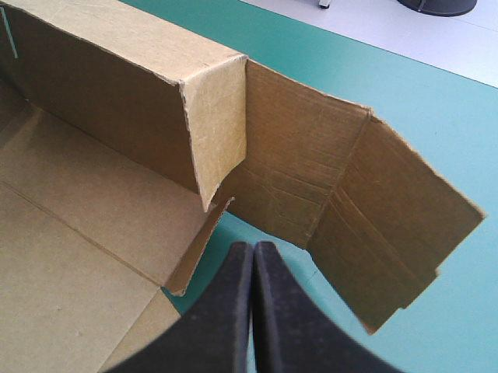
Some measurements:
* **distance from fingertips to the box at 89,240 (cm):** 32.5
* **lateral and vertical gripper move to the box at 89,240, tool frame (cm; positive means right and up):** (-16.6, -13.8)
